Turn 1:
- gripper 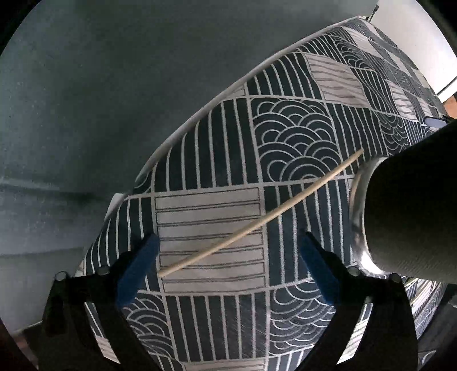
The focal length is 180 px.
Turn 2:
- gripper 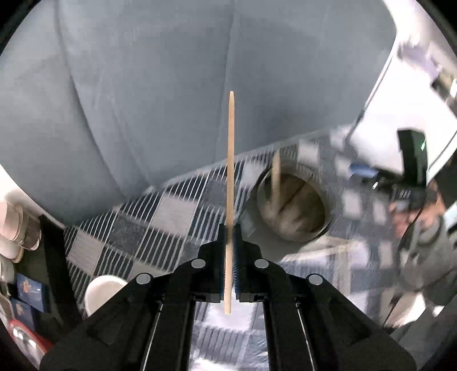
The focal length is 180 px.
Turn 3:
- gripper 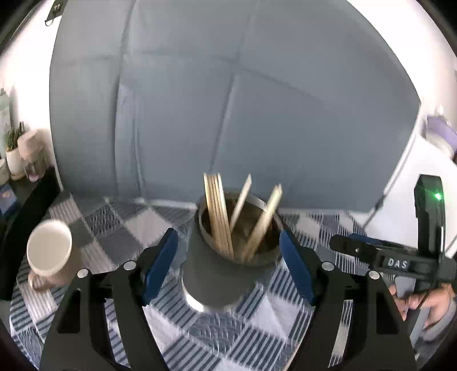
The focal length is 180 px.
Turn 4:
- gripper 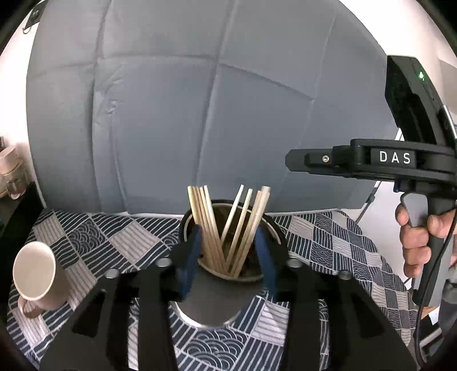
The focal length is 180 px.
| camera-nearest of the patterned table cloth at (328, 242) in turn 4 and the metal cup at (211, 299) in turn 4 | the metal cup |
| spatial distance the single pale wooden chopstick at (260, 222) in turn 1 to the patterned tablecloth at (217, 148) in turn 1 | 5.7 centimeters |
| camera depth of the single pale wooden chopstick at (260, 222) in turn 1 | 11.0 centimeters |
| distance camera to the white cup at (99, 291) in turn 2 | 16.9 centimeters |
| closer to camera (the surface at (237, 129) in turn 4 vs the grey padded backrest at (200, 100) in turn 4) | the grey padded backrest at (200, 100) in turn 4 |
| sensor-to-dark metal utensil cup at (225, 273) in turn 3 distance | 15.7 centimeters |
